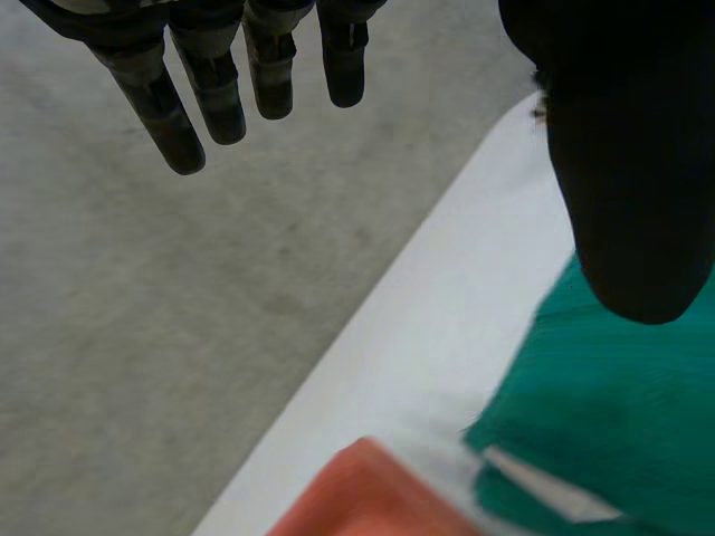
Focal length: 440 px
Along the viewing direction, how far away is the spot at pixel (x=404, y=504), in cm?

Approx. 27.9 cm.

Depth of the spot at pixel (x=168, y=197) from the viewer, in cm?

Approx. 61.9 cm.

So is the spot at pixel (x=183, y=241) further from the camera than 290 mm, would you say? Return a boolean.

True

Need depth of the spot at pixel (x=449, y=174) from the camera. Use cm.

Approx. 83.7 cm.

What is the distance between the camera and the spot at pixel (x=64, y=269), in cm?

Approx. 55.5 cm.

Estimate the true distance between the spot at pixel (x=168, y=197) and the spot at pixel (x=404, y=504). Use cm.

Approx. 52.0 cm.

